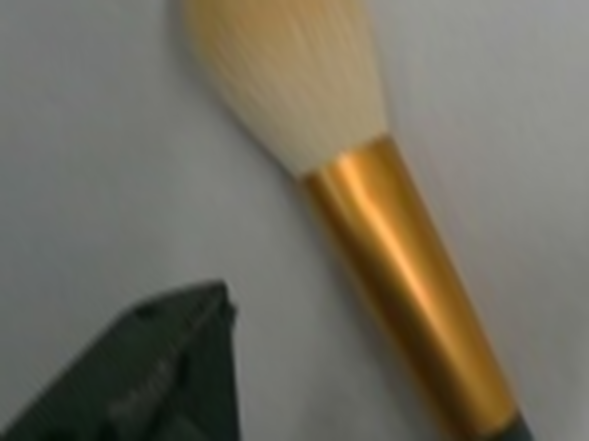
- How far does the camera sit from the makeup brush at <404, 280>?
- In this image, the depth of the makeup brush at <404, 280> is roughly 12.3 cm.
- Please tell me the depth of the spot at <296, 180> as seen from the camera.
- The spot at <296, 180> has a depth from the camera of 12.8 cm.
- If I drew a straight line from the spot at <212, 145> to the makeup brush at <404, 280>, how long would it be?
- Going straight from the spot at <212, 145> to the makeup brush at <404, 280> covers 3.5 cm.
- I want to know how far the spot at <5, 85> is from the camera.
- From where the picture was taken, the spot at <5, 85> is about 13.2 cm away.
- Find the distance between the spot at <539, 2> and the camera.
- From where the picture was taken, the spot at <539, 2> is about 13.5 cm away.
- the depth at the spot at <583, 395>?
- Looking through the camera, the spot at <583, 395> is about 13.4 cm away.
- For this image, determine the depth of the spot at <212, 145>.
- The spot at <212, 145> appears at a camera distance of 13.3 cm.
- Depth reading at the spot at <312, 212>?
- By my estimate, the spot at <312, 212> is 13.3 cm from the camera.
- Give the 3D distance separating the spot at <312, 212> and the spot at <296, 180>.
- From the spot at <312, 212> to the spot at <296, 180> it is 0.8 cm.
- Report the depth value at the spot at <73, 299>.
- The spot at <73, 299> sits 13.2 cm from the camera.
